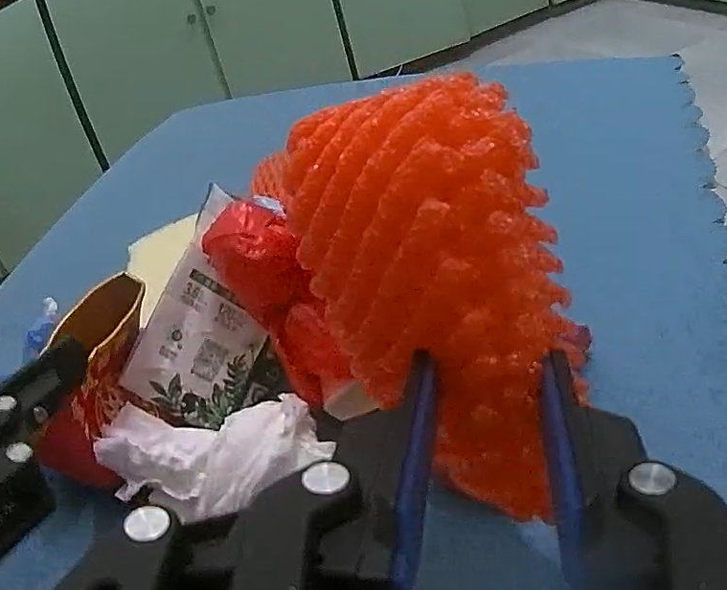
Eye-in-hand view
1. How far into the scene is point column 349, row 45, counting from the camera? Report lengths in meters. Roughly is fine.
1.78 meters
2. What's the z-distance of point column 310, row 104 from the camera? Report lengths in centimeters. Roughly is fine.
55 centimeters
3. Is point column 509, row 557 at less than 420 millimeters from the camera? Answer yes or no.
yes
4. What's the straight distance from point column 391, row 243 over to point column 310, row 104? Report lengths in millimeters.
482 millimeters
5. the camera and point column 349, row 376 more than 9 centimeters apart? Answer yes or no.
yes
